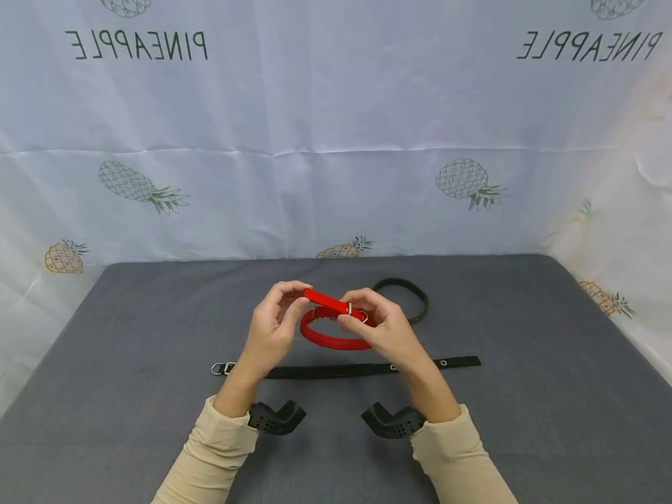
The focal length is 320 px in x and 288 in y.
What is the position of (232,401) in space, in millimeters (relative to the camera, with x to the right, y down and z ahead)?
(-113, 180, 343)

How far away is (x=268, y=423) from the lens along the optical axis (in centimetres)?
35.7

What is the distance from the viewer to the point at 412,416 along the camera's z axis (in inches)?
14.18

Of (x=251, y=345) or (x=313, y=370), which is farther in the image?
(x=313, y=370)

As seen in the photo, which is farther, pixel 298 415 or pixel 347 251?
pixel 347 251

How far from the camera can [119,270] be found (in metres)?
0.658

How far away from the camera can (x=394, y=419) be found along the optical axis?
35.9 centimetres

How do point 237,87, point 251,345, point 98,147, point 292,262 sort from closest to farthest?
point 251,345 < point 237,87 < point 98,147 < point 292,262

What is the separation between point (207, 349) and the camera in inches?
21.33

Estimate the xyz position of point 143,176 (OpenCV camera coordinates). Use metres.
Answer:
(-0.341, -0.148, 0.546)

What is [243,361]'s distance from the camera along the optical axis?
0.351 m

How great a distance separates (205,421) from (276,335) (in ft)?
0.402

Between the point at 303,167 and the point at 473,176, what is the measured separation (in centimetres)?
31.4

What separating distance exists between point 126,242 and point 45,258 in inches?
7.90

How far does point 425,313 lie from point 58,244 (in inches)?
30.49

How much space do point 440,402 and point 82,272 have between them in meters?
0.797

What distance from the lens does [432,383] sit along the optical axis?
1.166ft

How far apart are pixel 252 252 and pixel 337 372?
336mm

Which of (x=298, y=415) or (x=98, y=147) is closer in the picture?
(x=298, y=415)

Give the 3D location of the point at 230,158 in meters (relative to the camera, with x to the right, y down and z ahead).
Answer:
(-0.181, -0.178, 0.539)

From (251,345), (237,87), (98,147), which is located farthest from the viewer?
(98,147)

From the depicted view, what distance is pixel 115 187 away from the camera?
0.557 m

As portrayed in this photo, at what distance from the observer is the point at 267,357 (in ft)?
1.145
